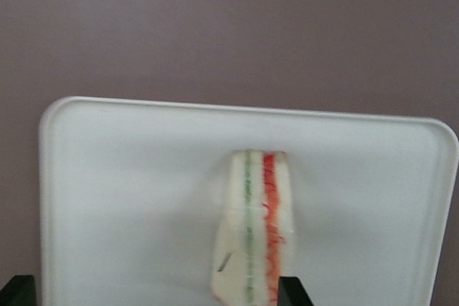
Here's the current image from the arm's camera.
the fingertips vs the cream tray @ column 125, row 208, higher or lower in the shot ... lower
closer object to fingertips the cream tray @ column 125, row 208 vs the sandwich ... the sandwich
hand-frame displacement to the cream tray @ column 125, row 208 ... 1.9 inches left; 1.6 inches down; 8.7 inches forward
